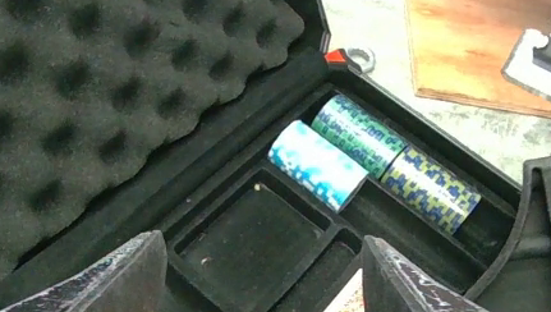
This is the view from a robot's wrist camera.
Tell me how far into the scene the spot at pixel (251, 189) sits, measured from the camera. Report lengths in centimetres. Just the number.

42

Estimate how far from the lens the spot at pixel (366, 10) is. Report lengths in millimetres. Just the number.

576

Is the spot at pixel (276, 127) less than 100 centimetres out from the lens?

Yes

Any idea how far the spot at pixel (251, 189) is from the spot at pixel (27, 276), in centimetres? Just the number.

17

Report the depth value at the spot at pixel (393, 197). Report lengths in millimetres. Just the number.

414

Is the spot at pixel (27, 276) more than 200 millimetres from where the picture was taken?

Yes

